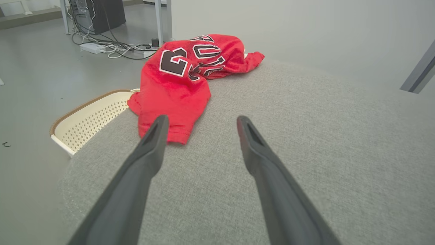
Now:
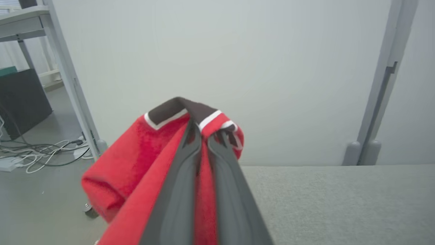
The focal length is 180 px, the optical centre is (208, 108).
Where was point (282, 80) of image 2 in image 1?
[347, 12]
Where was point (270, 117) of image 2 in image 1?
[322, 47]
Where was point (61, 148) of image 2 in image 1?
[134, 47]
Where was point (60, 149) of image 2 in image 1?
[133, 47]
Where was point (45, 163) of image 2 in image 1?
[122, 54]
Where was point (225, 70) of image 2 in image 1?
out of view
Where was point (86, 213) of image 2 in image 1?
hidden
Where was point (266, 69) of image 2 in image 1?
out of view
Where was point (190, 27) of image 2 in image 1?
out of view
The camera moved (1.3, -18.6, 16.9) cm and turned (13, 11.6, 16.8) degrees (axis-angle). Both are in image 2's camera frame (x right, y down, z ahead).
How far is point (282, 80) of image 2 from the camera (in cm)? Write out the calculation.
In image 1: (347, 12)
Lens distortion: too large to triangulate
Depth ≈ 53.3 cm
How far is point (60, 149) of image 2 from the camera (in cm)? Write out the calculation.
In image 1: (133, 47)
Lens distortion: too large to triangulate
Depth ≈ 104.5 cm
